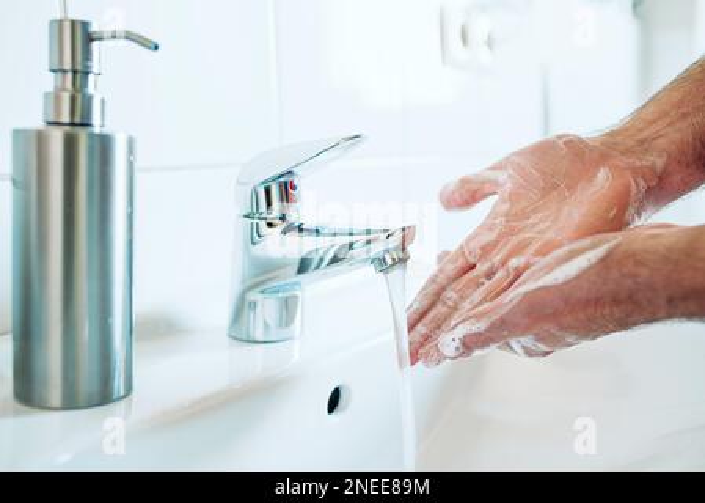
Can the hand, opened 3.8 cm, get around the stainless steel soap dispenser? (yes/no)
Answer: No
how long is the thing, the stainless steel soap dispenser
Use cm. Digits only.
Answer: 18.9
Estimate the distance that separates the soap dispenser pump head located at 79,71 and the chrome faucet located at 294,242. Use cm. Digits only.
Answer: 19.1
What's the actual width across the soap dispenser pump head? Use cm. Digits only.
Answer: 5.0
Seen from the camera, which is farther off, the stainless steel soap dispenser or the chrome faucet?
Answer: chrome faucet
